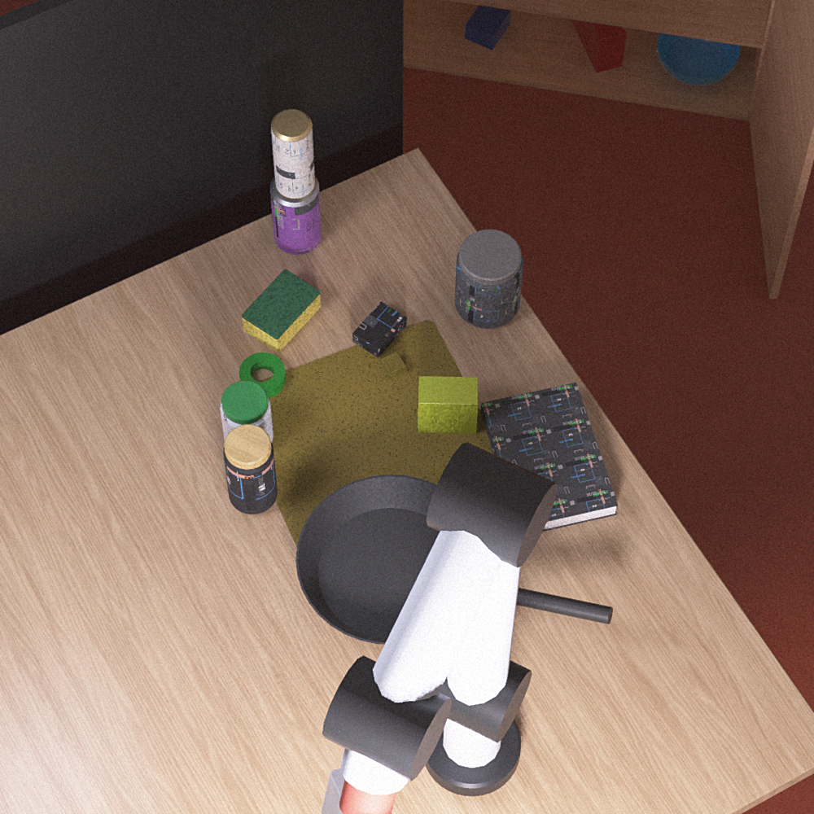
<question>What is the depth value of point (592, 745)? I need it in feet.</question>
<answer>9.1</answer>
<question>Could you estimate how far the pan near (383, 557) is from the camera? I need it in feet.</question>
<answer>9.5</answer>
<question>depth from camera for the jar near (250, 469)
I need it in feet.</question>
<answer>9.3</answer>
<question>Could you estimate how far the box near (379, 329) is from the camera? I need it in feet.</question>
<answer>10.0</answer>
